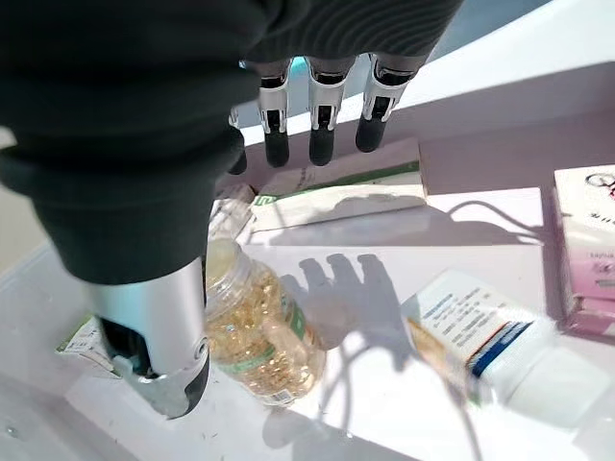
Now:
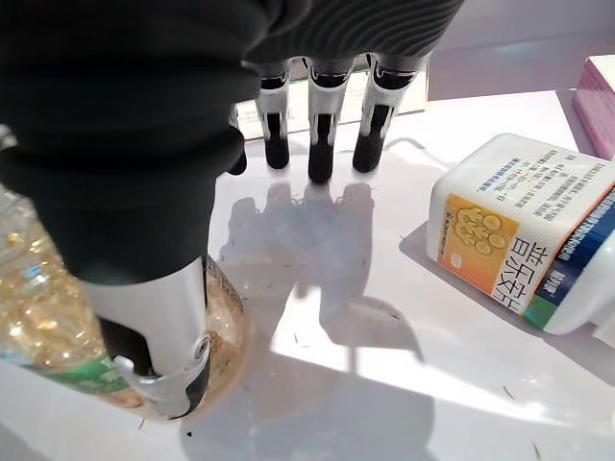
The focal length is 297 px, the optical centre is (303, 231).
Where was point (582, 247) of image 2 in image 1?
[477, 367]
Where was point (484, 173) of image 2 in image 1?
[430, 303]
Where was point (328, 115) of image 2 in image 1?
moved
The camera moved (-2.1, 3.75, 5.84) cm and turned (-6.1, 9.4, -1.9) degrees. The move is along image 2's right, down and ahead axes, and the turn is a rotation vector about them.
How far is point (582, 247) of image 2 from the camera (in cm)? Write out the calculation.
Same point in image 1: (477, 367)
Lens distortion: small
With the camera's turn undone = (477, 367) rotated by (6.1, -9.4, 1.9) degrees = (408, 326)
Disparity in x = 408 - 582 = -174 px
Pixels from centre = 408 - 303 = 105 px
Depth = (focal length * move right - pixels from centre * move ahead) / disparity = (297 * (-2.1) - 105 * 5.84) / (-174) = (-623.7 - 613.2) / (-174) = -1236.9 / (-174) = 7.1 cm
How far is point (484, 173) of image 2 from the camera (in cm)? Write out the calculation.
Same point in image 1: (430, 303)
Lens distortion: small
With the camera's turn undone = (430, 303) rotated by (6.1, -9.4, 1.9) degrees = (372, 270)
Disparity in x = 372 - 484 = -112 px
Pixels from centre = 372 - 303 = 69 px
Depth = (focal length * move right - pixels from centre * move ahead) / disparity = (297 * (-2.1) - 69 * 5.84) / (-112) = (-623.7 - 402.96) / (-112) = -1026.66 / (-112) = 9.2 cm
